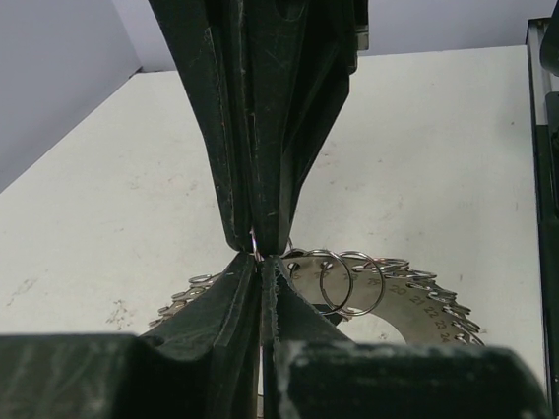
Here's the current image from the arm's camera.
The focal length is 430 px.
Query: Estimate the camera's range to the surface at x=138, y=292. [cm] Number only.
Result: 41.7
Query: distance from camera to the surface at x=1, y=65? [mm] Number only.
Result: 664
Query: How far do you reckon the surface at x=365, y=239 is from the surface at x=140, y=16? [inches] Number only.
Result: 28.0
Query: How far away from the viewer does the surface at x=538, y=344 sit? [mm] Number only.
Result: 293
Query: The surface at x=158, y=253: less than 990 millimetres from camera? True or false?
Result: true
